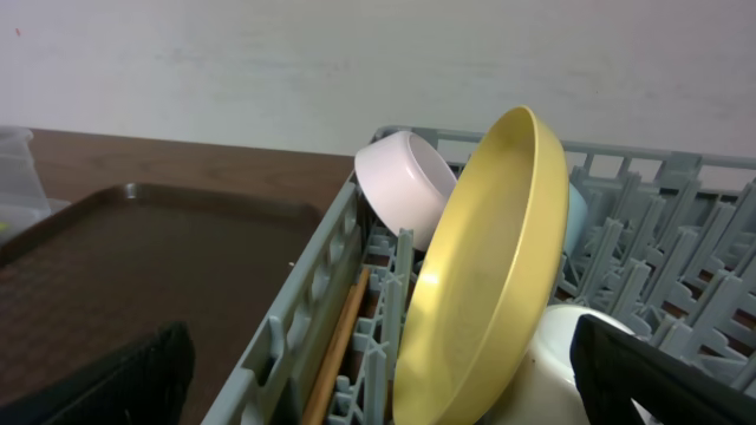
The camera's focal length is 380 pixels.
fingertips to the chopsticks seen at <343, 337> along approach axis: 14.2 cm.
sideways alignment to the chopsticks seen at <343, 337>: Left: 2.3 cm.
